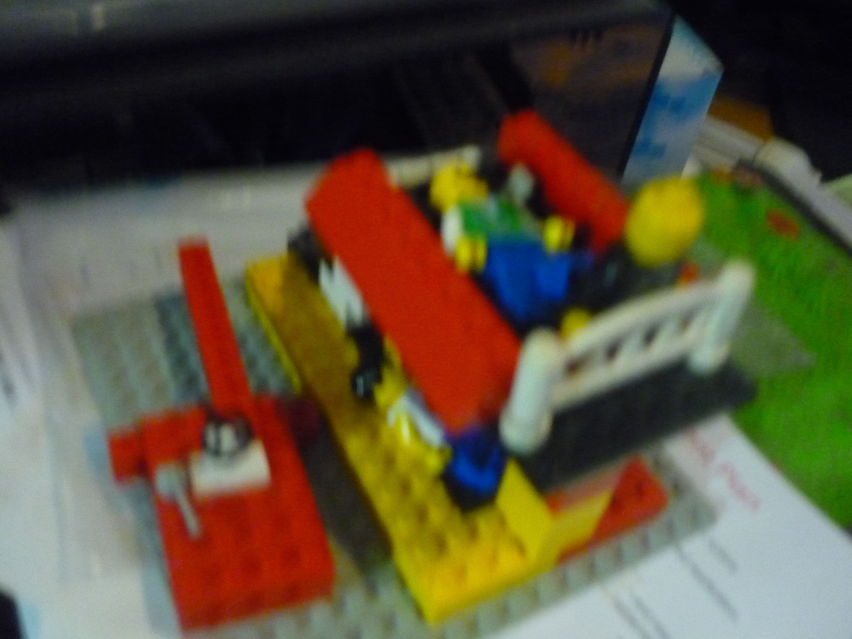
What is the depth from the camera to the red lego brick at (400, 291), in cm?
15.3
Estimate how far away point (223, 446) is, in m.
0.191
